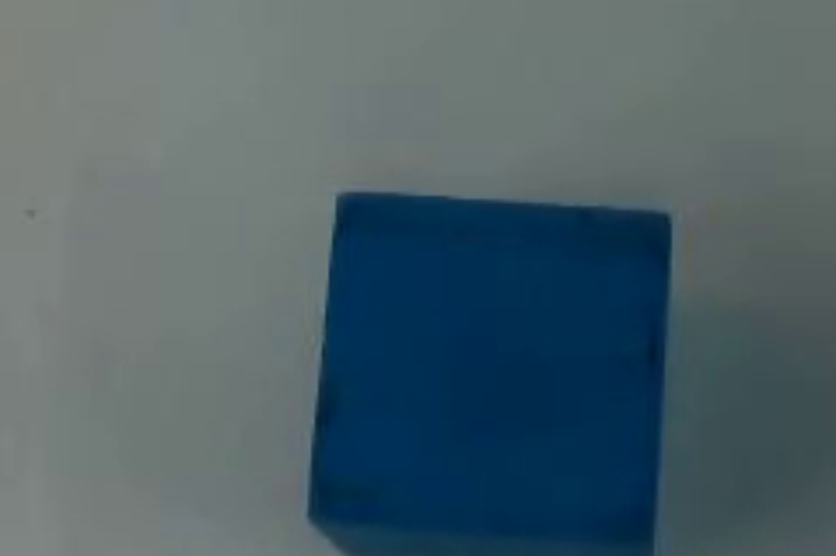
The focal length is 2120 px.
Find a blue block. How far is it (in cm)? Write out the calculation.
Position in the image: (487, 431)
Edges: (324, 374), (663, 396)
Size in pixels = √((663 − 324)² + (396 − 374)²) = 340 px
Real size ≈ 4.9 cm
Depth = focal length × real size ÷ size in pixels = 2120 × 4.9 ÷ 340 = 30.6 cm
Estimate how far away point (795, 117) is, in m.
0.37
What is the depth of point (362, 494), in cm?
30.5
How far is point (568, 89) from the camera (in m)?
0.37
